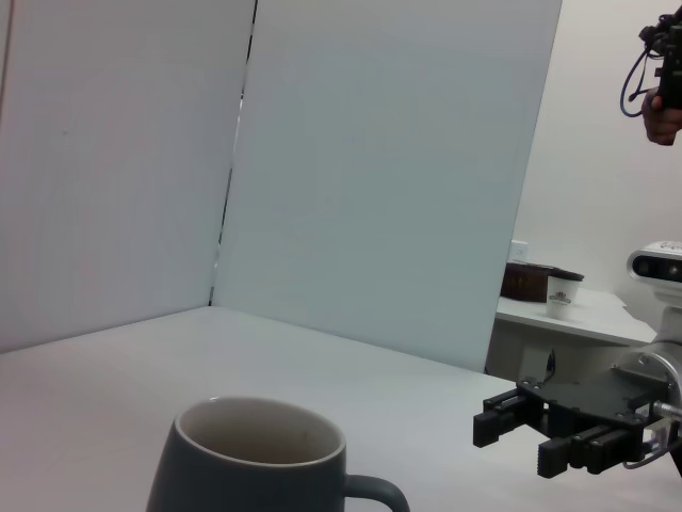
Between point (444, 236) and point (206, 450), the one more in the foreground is point (206, 450).
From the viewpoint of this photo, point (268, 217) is 955 mm away.
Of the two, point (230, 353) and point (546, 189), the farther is point (546, 189).
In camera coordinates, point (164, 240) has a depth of 835 mm.
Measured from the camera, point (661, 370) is 469 mm away.
